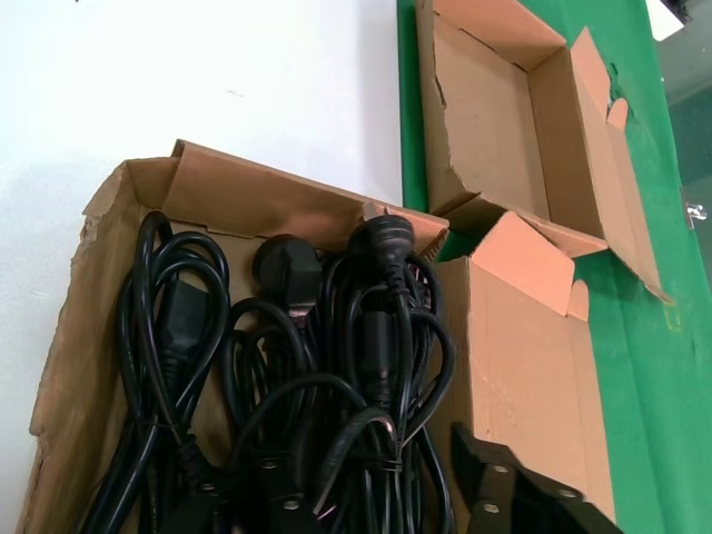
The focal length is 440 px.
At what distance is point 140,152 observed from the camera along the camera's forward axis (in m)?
0.239

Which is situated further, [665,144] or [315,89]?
[665,144]

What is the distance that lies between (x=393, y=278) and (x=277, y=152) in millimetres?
125

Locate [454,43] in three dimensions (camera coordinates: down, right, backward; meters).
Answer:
(-0.229, 0.097, -0.439)

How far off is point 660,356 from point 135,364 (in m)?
0.561

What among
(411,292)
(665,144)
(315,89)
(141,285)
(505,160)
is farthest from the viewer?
(665,144)

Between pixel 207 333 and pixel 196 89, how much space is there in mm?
155

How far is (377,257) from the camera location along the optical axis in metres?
0.236

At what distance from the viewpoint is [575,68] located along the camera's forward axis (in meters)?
0.477

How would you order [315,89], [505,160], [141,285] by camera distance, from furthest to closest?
[505,160], [315,89], [141,285]

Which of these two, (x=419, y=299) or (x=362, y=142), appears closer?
(x=419, y=299)

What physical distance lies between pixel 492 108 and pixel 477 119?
3.4cm

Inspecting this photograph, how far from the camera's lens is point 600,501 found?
14.08 inches

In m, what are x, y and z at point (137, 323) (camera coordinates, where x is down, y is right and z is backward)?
(0.023, -0.094, -0.184)

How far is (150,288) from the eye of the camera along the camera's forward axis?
189mm

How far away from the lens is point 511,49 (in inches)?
18.72

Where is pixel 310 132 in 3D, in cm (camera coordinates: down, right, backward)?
(-9.8, -3.4, -31.2)

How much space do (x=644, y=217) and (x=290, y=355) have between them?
1.881 ft

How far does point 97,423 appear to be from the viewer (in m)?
0.190

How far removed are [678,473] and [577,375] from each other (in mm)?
206

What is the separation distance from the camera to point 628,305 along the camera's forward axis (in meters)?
0.501

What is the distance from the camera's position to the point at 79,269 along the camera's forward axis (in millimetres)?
171

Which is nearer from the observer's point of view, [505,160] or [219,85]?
[219,85]
